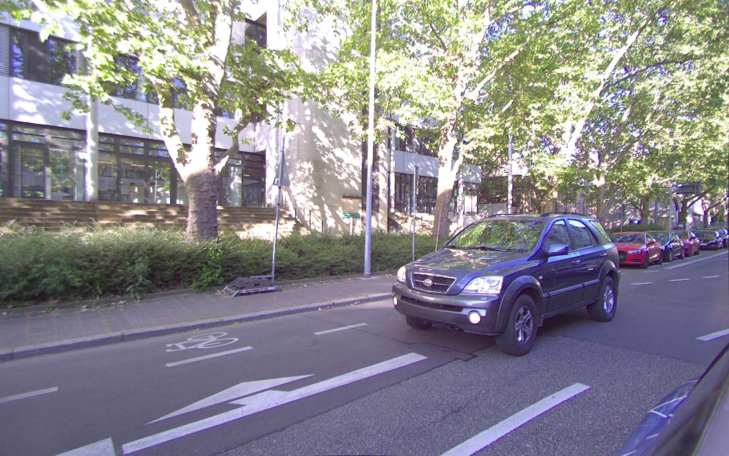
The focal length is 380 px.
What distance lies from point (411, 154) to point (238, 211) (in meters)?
17.7

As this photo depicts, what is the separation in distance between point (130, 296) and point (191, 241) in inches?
69.9

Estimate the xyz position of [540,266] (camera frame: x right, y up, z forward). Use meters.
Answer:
(2.31, -0.52, 4.82)

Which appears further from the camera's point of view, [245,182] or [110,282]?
[245,182]

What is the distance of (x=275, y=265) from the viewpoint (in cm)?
899

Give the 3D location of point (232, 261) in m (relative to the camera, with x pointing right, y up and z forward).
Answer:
(-2.79, -0.79, 8.29)

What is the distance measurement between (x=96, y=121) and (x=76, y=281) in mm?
10272

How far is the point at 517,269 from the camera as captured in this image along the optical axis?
14.9 feet

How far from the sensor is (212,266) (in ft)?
26.2

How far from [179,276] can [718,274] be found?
623 inches

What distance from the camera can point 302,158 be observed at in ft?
62.5

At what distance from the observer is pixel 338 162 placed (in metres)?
20.1

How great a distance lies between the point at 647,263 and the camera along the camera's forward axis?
47.9ft

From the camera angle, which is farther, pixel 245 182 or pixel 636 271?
pixel 245 182

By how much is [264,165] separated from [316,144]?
5.07m

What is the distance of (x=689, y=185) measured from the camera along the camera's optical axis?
1372 inches

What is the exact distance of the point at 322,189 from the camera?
19.4 metres

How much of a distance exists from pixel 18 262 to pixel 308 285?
17.1 ft

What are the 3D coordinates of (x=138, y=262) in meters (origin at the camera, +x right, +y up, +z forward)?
(-4.09, -0.69, 6.96)

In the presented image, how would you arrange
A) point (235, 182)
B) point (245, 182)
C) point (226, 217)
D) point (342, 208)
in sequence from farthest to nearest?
point (245, 182)
point (235, 182)
point (342, 208)
point (226, 217)

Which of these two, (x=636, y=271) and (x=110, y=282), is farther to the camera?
(x=636, y=271)

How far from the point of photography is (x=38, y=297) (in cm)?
643

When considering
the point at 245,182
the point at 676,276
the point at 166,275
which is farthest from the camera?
the point at 245,182
